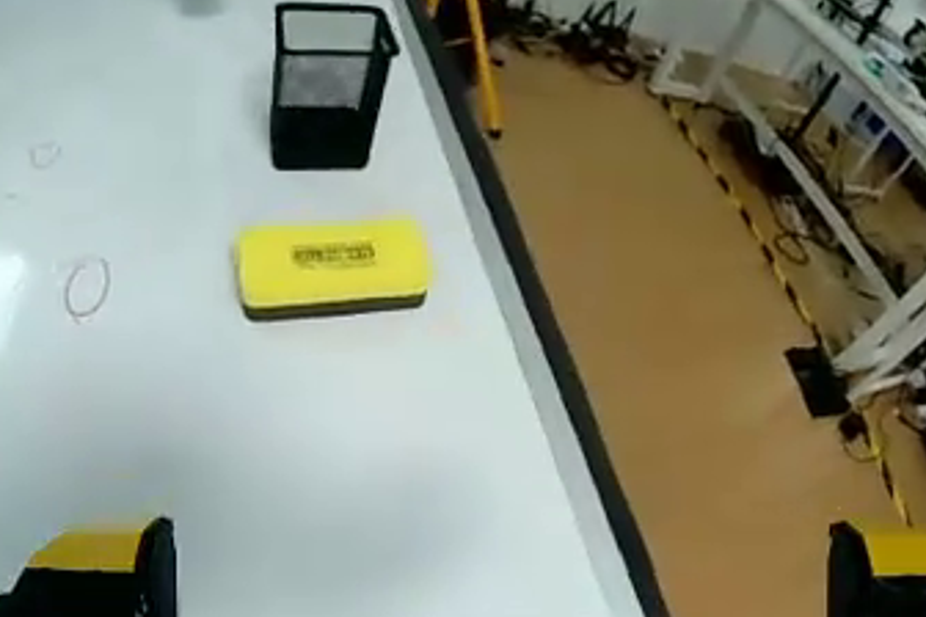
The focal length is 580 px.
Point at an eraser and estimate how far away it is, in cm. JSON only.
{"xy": [332, 268], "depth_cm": 31.0}
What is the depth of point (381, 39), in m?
0.367
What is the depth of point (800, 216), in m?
2.231
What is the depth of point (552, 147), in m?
1.959
